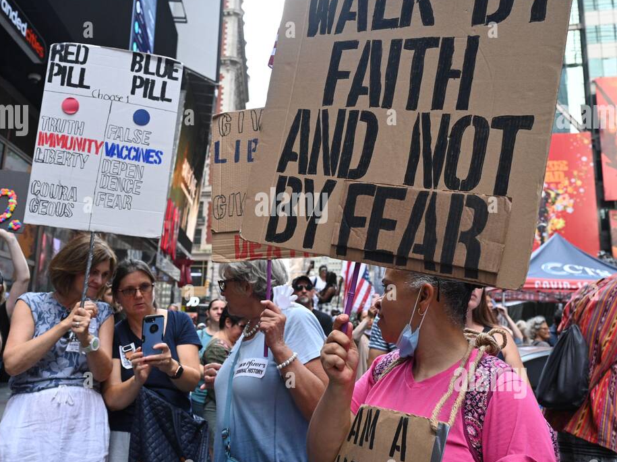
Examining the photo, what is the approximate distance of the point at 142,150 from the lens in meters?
3.86

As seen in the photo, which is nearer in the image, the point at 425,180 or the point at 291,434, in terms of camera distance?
the point at 425,180

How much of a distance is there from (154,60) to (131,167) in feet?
2.61

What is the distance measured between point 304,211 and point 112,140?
2187 millimetres

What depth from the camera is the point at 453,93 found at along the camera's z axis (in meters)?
2.03

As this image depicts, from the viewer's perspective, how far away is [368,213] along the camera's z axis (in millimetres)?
2057

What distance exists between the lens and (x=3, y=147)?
395 inches

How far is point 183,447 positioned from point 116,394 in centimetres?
50

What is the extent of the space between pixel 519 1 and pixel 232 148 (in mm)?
1827

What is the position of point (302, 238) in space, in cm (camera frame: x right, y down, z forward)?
(-2, 3, 211)

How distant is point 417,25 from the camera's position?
215 centimetres

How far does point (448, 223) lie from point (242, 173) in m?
1.65

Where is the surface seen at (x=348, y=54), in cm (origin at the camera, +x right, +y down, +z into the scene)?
(15, -68, 224)

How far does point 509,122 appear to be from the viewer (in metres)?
1.92

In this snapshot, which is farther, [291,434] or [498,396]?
[291,434]

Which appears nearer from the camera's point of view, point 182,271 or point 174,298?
point 182,271

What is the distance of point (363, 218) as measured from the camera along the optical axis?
2.06 meters

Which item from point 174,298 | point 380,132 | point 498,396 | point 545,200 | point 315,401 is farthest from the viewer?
point 545,200

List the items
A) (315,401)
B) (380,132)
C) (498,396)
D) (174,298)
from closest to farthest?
(498,396), (380,132), (315,401), (174,298)

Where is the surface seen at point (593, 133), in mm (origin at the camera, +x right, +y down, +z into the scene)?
(21320, -7302, 43928)

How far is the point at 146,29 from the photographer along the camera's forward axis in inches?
520

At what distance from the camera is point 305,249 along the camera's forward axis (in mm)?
2127

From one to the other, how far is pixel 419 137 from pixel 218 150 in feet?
5.49
